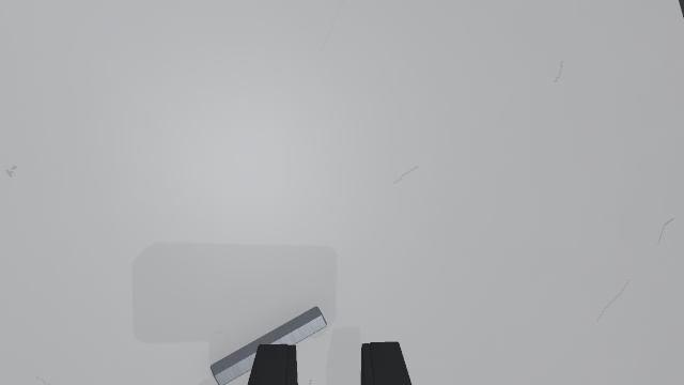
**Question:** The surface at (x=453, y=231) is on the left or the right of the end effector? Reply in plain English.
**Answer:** Hmm, right.

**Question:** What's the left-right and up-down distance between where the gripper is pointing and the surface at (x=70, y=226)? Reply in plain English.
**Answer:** The move is 7.9 centimeters to the left and 2.4 centimeters up.

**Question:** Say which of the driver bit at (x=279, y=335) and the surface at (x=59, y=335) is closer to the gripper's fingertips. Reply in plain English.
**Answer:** Nearer: the driver bit at (x=279, y=335)

